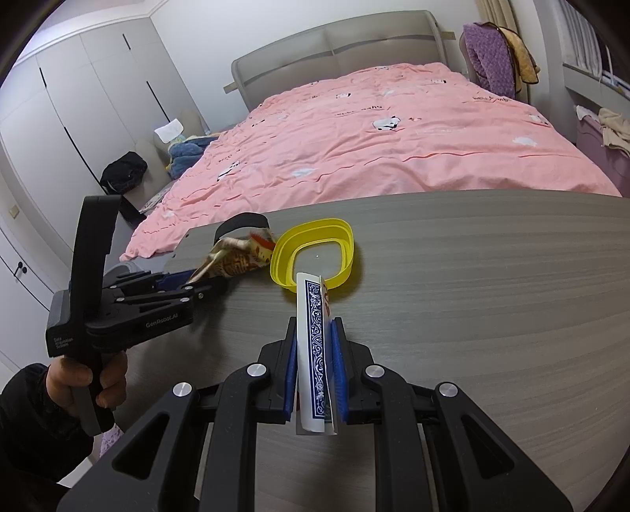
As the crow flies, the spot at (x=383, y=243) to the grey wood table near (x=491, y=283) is 9.7 centimetres.
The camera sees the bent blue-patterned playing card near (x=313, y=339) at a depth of 9.9 centimetres.
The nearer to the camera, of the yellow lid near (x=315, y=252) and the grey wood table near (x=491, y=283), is the grey wood table.
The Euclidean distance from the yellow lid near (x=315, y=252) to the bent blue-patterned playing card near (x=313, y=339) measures 12.9 centimetres.
